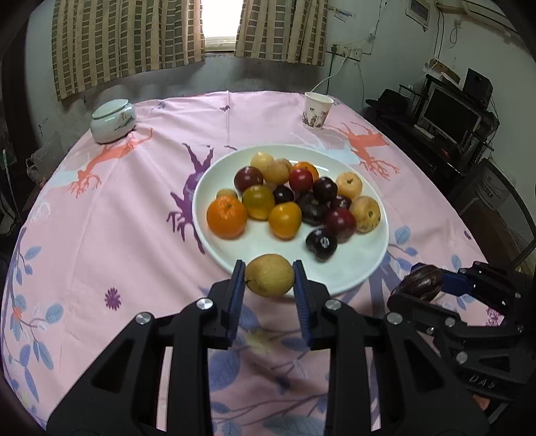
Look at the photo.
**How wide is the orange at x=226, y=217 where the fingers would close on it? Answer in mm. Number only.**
46

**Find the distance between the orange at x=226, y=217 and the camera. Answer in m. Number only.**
0.214

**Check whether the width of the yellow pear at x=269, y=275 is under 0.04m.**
Yes

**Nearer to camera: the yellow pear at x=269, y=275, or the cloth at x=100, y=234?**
yellow pear

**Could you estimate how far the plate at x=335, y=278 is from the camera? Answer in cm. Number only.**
21.0

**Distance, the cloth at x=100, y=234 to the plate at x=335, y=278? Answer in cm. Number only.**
31.1

